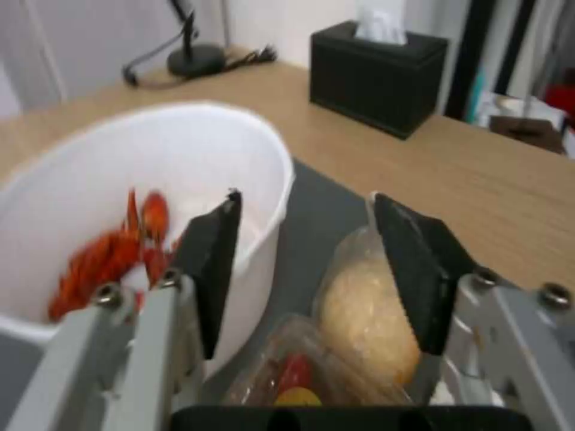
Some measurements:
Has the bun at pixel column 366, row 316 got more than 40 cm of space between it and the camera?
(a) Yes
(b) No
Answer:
(b) No
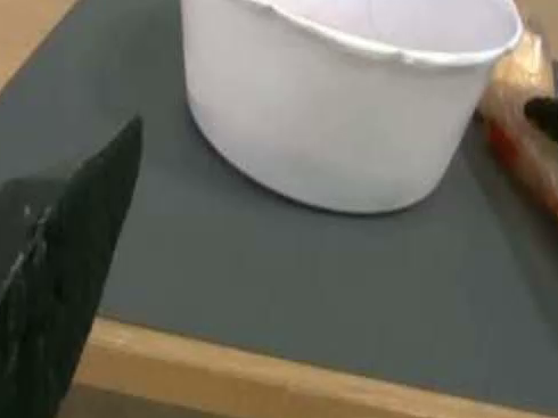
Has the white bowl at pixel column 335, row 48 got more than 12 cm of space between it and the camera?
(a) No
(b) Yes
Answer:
(b) Yes
